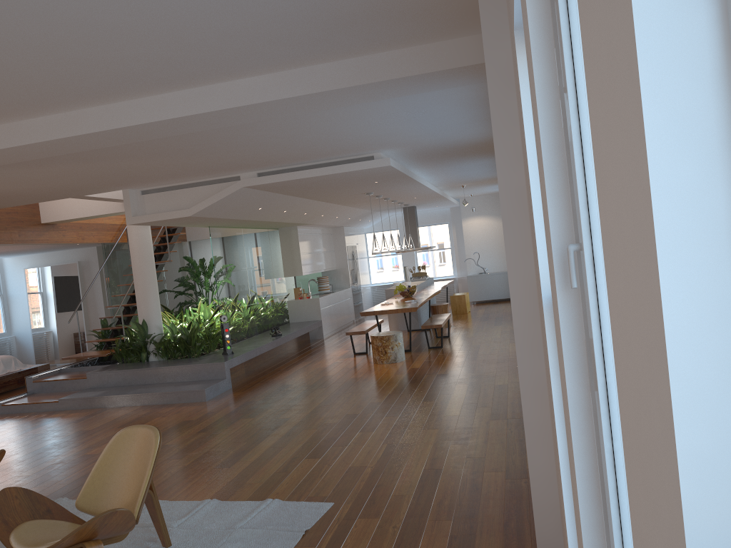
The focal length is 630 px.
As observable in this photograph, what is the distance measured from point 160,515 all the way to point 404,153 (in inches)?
202

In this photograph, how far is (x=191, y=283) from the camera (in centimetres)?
1256

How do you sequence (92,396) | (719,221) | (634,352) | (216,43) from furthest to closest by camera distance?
(92,396) → (216,43) → (634,352) → (719,221)

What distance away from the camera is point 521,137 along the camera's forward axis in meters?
2.83

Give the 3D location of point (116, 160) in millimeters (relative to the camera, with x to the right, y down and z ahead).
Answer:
(-2338, -1067, 5932)

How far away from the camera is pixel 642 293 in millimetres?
439

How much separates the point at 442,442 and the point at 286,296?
26.1ft

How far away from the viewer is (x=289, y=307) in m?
12.6

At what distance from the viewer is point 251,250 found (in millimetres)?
11218

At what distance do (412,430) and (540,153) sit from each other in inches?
169

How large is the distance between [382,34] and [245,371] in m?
6.86

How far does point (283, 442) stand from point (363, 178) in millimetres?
3713

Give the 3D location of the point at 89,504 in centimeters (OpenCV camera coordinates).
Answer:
(-153, 127, 351)

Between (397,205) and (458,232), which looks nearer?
(397,205)

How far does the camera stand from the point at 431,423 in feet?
18.5

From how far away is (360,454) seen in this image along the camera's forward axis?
197 inches

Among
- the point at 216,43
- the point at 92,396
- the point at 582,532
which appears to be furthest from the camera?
the point at 92,396

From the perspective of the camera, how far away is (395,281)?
1739 centimetres

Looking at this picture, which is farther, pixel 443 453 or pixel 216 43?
pixel 443 453

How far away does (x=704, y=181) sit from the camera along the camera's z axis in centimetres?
37

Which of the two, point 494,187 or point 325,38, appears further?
point 494,187

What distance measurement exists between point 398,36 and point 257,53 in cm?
83

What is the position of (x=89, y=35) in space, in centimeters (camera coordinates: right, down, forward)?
(-136, -118, 313)
